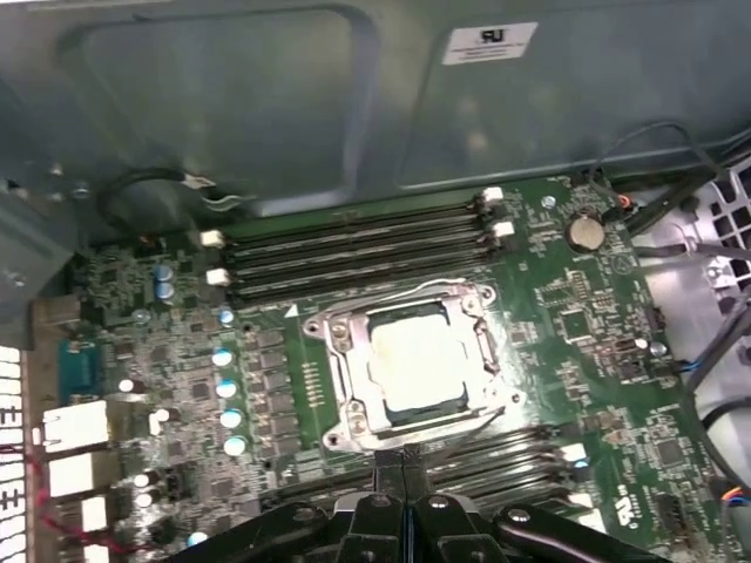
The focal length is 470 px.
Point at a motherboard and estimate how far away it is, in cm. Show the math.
Pixel: (241, 363)
Opposite edges: (58, 368), (675, 370)
Span in the image = sqrt((675 - 58)^2 + (370 - 368)^2) = 617 px
True span: about 30.8 cm
Depth = focal length * true span / span in the image = 470 * 30.8 / 617 = 23.5 cm
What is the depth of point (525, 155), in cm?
24.7
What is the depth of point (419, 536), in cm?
10.2
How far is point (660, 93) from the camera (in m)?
0.214
